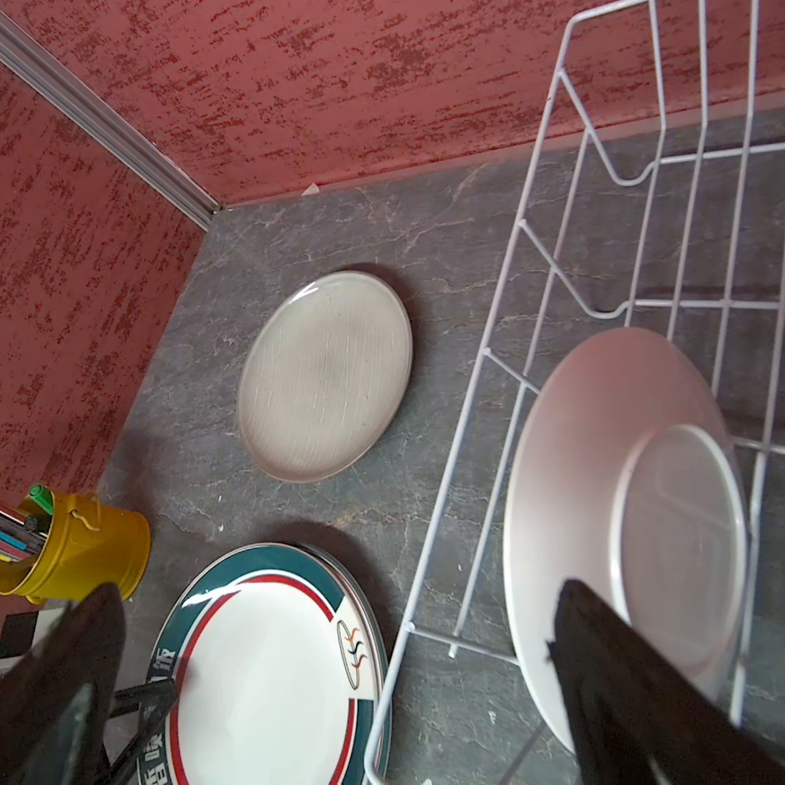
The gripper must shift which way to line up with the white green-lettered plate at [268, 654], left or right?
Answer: left
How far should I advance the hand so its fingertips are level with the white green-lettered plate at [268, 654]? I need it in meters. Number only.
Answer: 0.188
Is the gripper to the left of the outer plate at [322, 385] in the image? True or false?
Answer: False
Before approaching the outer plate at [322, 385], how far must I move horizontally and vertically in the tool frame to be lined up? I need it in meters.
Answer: left: 0.013 / down: 0.171
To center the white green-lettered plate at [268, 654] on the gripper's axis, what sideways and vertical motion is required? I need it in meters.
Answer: left: 0.053 / down: 0.306
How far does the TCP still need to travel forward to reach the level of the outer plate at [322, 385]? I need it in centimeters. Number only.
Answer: 35.3
